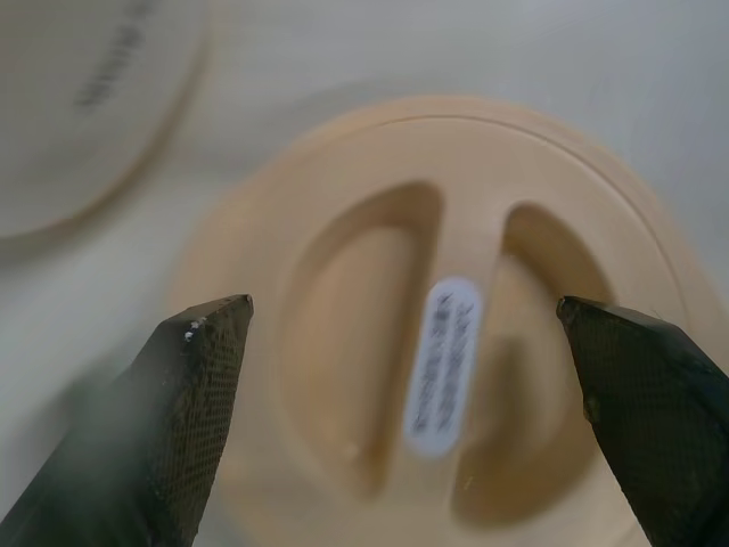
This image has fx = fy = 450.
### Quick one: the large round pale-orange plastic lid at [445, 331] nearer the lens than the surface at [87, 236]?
Yes

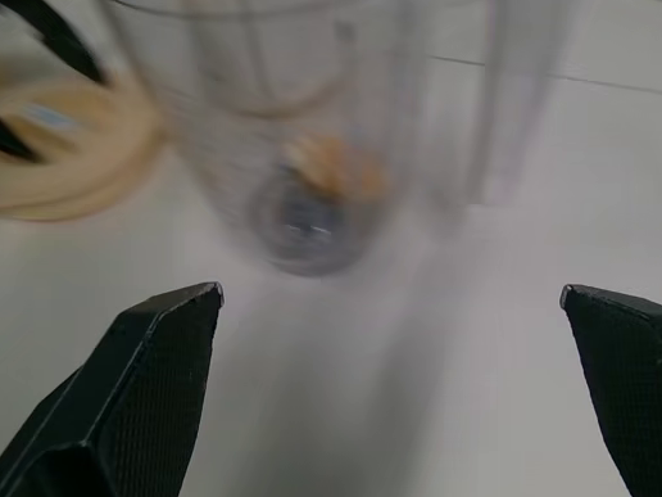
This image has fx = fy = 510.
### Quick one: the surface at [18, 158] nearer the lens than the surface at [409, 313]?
No

